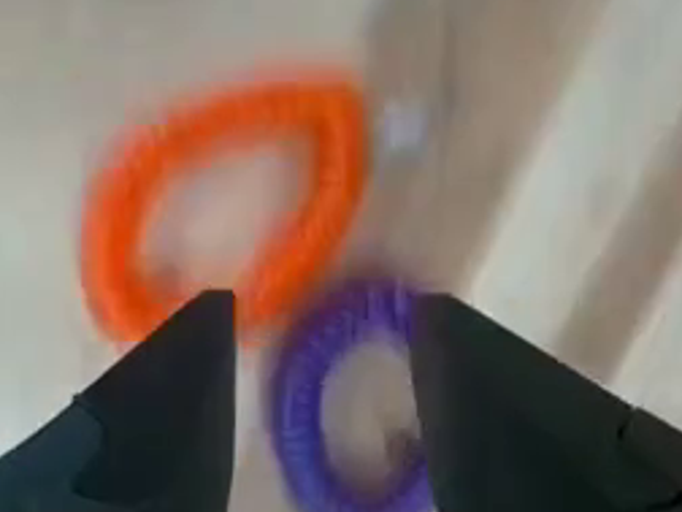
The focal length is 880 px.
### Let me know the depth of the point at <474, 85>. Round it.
Somewhere near 7 in.

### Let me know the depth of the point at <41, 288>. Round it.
Somewhere near 7 in.

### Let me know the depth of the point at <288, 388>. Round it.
Somewhere near 7 in.

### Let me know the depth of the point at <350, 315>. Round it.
Somewhere near 7 in.

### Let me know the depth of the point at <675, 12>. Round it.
Somewhere near 7 in.

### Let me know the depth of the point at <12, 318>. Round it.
Somewhere near 7 in.

